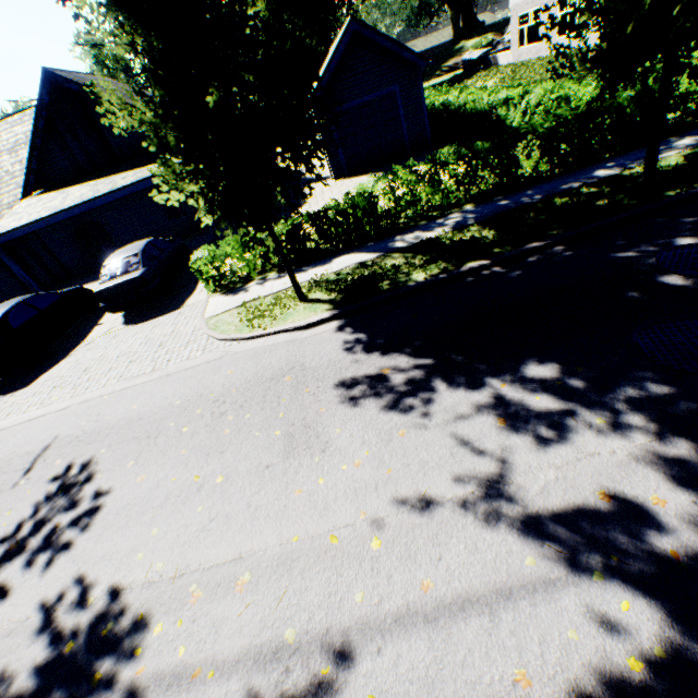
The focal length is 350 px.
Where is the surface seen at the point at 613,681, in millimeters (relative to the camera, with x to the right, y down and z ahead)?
(1807, 2269, 2385)

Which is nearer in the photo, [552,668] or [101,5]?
[552,668]

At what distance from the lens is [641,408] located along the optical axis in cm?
382

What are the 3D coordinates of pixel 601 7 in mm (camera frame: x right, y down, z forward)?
(4061, -5499, 5613)

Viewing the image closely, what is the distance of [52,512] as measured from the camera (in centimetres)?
535

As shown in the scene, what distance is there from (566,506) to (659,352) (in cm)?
249

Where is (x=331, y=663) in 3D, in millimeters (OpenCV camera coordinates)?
(-151, 2641, 2930)

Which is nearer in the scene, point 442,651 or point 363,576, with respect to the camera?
point 442,651

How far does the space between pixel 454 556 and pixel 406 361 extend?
2924 mm

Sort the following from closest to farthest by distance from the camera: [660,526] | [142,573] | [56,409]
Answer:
[660,526]
[142,573]
[56,409]

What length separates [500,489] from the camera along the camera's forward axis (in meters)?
3.60

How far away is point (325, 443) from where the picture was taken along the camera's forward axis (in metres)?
4.80

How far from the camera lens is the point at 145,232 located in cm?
1856

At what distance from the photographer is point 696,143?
27.6 ft

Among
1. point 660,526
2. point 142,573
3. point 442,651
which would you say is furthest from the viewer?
point 142,573

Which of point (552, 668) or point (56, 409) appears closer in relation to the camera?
point (552, 668)

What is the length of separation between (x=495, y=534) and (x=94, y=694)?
4.06 meters

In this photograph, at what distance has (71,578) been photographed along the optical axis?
4.33 m

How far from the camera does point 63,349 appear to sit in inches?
429

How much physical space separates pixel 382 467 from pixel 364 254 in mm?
6393

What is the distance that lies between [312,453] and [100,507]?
330 centimetres

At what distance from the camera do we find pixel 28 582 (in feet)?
14.7

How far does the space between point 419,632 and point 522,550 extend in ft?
3.75
